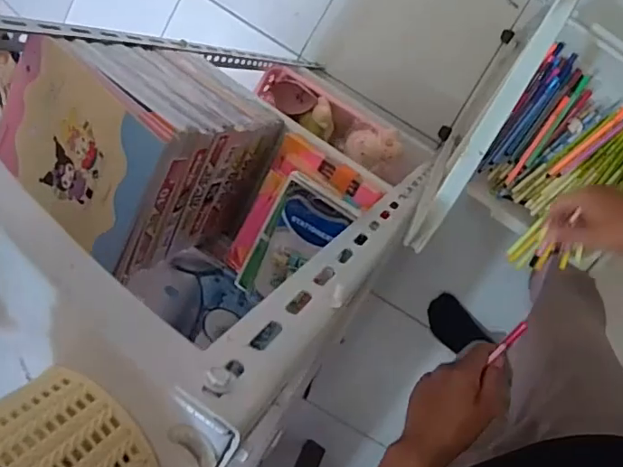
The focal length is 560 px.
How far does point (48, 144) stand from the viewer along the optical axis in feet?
1.64

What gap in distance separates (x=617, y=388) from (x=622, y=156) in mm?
346

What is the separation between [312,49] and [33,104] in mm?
860

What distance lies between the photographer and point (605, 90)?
68.4cm

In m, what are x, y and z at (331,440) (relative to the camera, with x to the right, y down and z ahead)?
(0.029, 0.605, 1.563)

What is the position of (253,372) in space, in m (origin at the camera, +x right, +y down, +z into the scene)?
(-0.029, 0.066, 0.258)

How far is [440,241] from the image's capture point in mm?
1410

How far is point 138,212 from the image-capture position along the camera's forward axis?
0.48 metres

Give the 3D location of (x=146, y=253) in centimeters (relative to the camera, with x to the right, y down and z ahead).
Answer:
(-16.5, 2.4, 53.5)

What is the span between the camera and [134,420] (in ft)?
0.78

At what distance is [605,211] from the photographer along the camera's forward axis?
0.51m

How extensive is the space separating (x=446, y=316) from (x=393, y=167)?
474 millimetres

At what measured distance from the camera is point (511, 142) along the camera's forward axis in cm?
74.6

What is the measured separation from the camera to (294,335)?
11.62 inches

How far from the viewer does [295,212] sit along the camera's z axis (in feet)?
1.83
